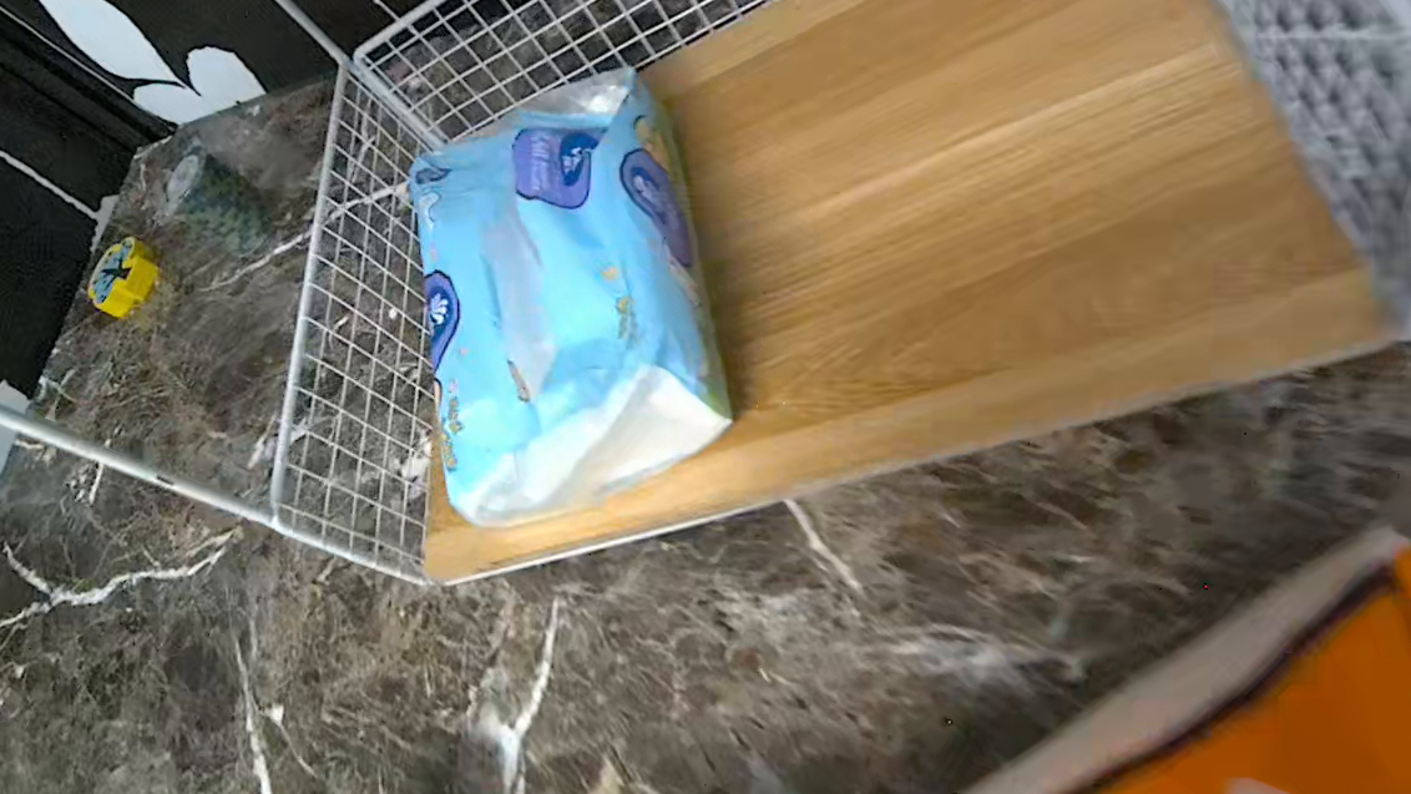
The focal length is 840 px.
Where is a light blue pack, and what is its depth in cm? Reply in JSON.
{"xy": [576, 363], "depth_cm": 25.4}
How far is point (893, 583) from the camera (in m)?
0.24
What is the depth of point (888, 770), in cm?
22.1
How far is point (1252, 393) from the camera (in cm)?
21.1
